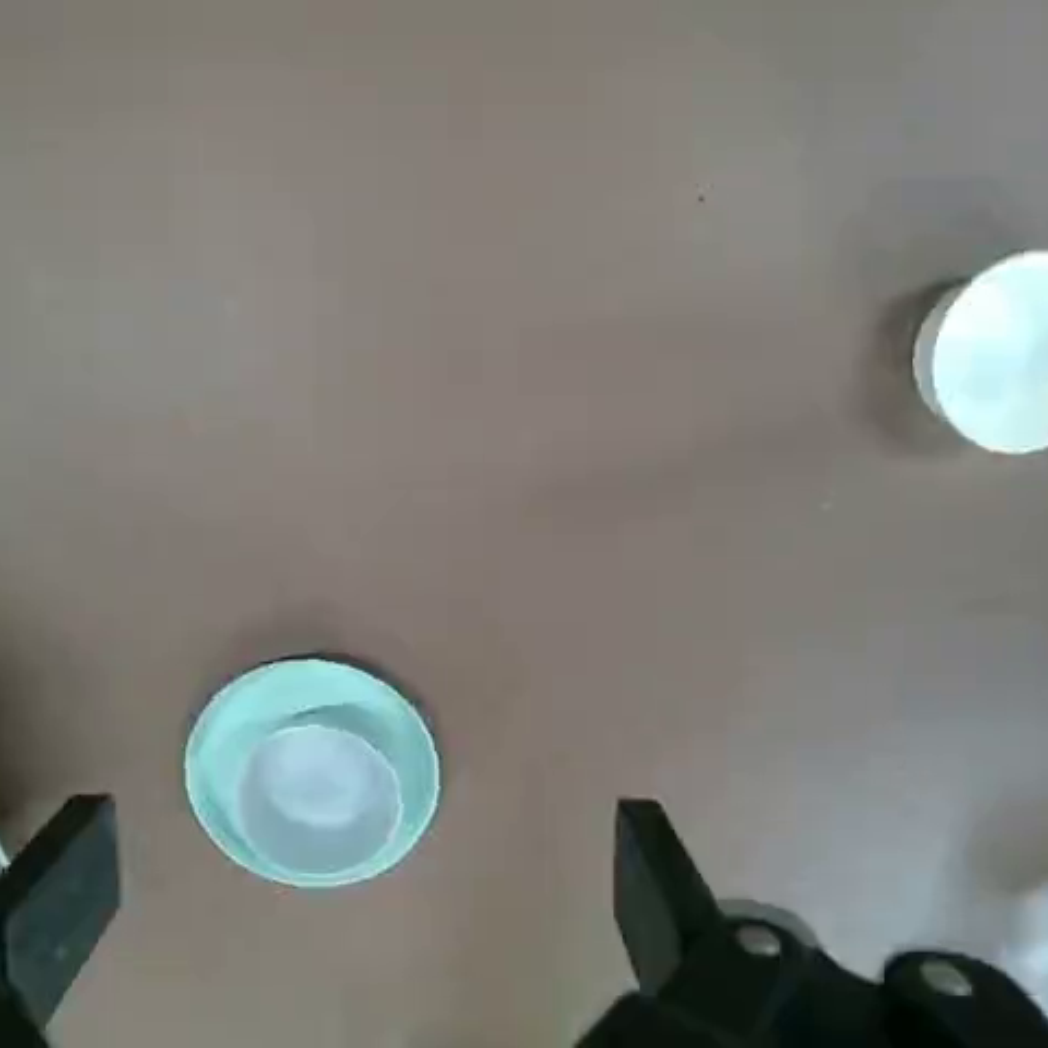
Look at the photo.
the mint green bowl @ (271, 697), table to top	1.6 cm
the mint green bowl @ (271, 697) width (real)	18.9 cm
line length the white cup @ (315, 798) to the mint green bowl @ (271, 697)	8.8 cm
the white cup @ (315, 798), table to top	1.9 cm
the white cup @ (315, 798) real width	12.3 cm
